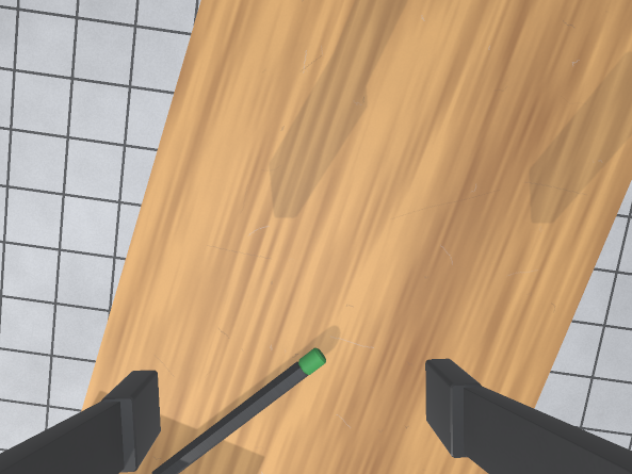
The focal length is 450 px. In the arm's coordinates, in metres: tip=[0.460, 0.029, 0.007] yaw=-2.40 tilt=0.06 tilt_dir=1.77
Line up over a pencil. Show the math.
Pencil: pixel (236, 419)
Spot straight below the gripper: (295, 351)
Offset right in the image ≈ -0.028 m
Offset up in the image ≈ -0.029 m
Image right, in the arm's axes = (cos(yaw), sin(yaw)) = (cos(-2.40), sin(-2.40)) = (-0.737, -0.675)
Image up, in the arm's axes = (-sin(yaw), cos(yaw)) = (0.675, -0.737)
Move = offset right · image right + offset up · image up = -0.028 · (-0.737, -0.675) + (-0.029) · (0.675, -0.737) = (0.001, 0.040) m
New position = tip + move = (0.460, 0.029) + (0.001, 0.040) = (0.461, 0.069) m
Distance to move = √(0.001² + 0.040²) = 0.040 m
Already lined up (within 0.02 m)? 0.040 ≥ 0.02, so no
